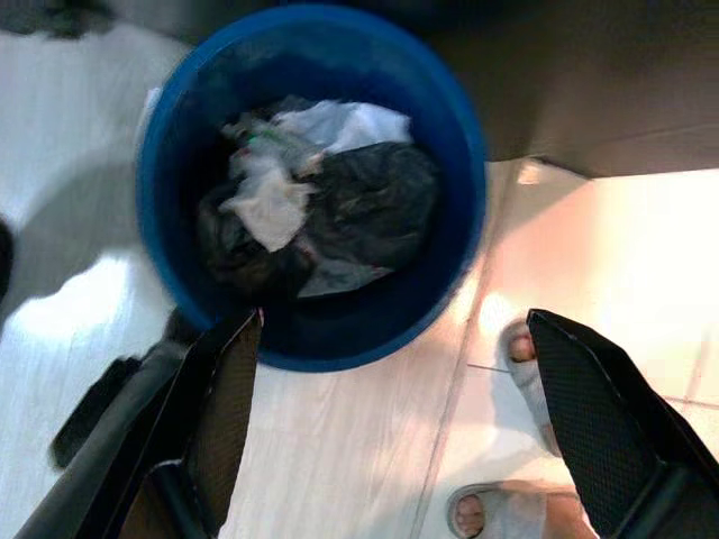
Is the point at (588, 476) nearer than 0.053 metres to the camera or not?
a) No
b) Yes
a) No

How far do you reckon the point at (25, 115) is from the point at (16, 228)?
a) 0.368 metres
b) 0.259 metres
c) 0.128 metres
d) 0.182 metres
c) 0.128 metres

Which is more close to camera, the point at (473, 408) or the point at (233, 189)?
a) the point at (473, 408)
b) the point at (233, 189)
b) the point at (233, 189)

Say the depth of the point at (16, 228).
a) 0.519 metres
b) 0.271 metres
a) 0.519 metres

For this image, is the camera closer to the point at (373, 46) or not, when compared with the point at (25, 115)?
a) No
b) Yes
b) Yes

How far from the camera would you say the point at (39, 23) is?
a) 0.732 metres
b) 1.080 metres
c) 0.497 metres
d) 0.337 metres
c) 0.497 metres

